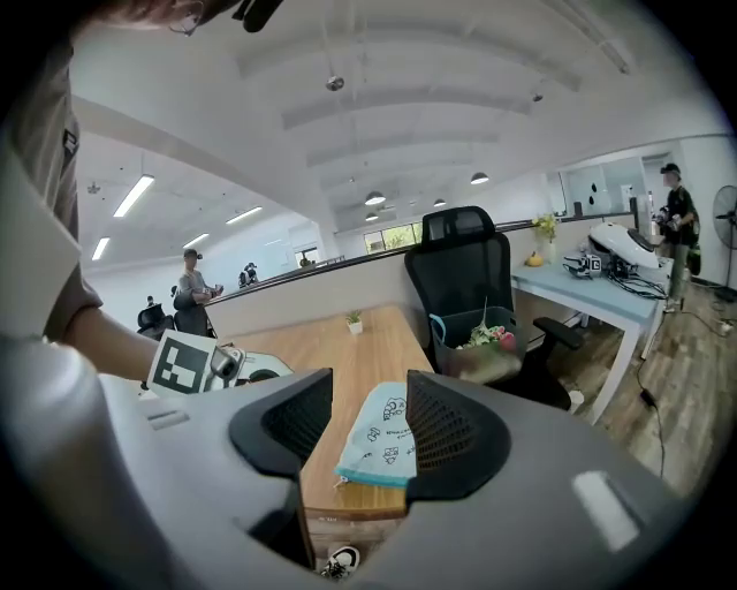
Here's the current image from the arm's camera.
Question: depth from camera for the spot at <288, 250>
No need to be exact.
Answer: Around 517 centimetres.

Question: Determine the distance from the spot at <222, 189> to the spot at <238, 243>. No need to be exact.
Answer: It's about 195 centimetres.

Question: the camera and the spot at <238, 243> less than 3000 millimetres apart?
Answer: No.

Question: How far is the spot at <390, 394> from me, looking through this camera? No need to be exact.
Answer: 27 centimetres, roughly.

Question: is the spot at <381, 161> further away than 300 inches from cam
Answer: No.

